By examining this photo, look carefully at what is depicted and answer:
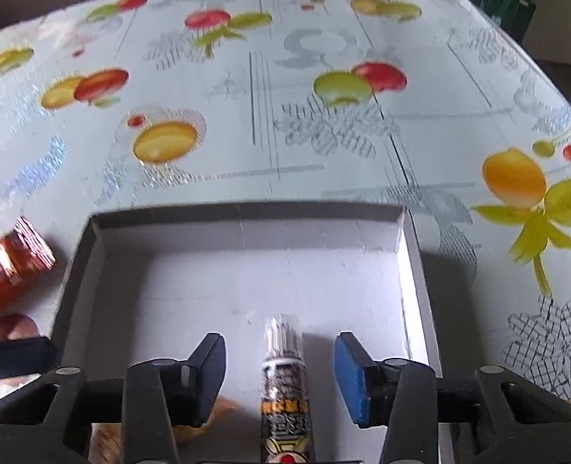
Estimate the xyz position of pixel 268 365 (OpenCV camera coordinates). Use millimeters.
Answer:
(-9, 67, 212)

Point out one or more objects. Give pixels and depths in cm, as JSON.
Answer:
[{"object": "worktop", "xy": [330, 84], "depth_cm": 38.5}, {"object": "box", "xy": [418, 282], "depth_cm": 22.4}]

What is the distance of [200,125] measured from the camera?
1.171ft

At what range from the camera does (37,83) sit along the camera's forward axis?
0.43 m

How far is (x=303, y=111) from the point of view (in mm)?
362

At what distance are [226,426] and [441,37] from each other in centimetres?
44.5

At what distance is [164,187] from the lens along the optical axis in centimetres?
31.5

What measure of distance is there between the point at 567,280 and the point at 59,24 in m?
0.69

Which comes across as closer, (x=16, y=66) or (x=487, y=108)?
(x=487, y=108)

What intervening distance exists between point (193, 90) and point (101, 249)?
19.7cm

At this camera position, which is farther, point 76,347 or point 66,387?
point 76,347

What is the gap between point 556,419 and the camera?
0.06m

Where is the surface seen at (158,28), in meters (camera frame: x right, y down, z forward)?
(-0.156, -0.252, 0.479)

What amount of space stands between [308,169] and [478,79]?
0.696 feet

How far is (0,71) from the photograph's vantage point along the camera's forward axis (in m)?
0.46

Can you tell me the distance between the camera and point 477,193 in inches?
11.75

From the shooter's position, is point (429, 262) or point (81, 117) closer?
point (429, 262)

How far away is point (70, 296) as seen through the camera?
0.734 feet
